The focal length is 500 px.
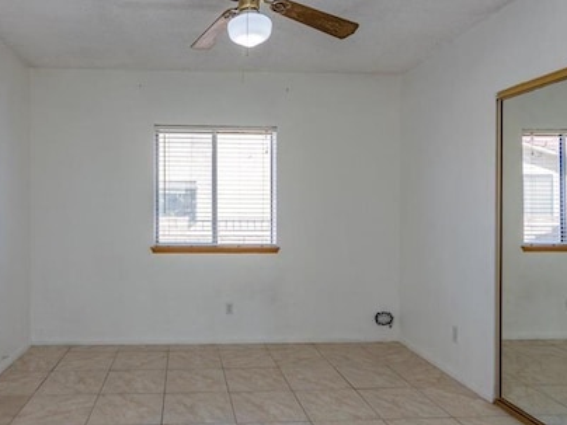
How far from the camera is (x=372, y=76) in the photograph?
15.6ft

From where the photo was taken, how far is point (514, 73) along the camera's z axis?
10.2ft

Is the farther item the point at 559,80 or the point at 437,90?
the point at 437,90

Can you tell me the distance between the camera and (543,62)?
2.84 m

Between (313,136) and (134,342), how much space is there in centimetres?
253

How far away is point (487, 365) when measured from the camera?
135 inches

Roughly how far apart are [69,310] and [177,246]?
3.69 feet

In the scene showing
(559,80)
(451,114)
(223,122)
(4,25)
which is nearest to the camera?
(559,80)

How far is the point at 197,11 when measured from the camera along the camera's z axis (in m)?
3.05

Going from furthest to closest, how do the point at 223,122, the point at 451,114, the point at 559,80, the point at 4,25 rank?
the point at 223,122 > the point at 451,114 > the point at 4,25 > the point at 559,80

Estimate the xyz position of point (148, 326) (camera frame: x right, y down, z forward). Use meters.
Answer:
(-1.25, 1.04, 4.55)

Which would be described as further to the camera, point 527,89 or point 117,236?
point 117,236

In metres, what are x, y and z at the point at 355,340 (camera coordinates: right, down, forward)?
(0.68, 1.20, 4.81)

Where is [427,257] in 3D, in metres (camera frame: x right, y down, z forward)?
(1.21, 0.37, 4.31)

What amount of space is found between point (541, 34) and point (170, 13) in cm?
221

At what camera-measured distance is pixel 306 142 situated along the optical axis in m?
4.71

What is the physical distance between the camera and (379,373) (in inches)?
155

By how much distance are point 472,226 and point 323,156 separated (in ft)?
5.31

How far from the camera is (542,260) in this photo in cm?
298

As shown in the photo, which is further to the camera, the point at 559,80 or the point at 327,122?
the point at 327,122

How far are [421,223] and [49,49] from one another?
3.42 metres

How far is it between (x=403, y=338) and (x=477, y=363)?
1255 millimetres

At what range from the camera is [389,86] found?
189 inches
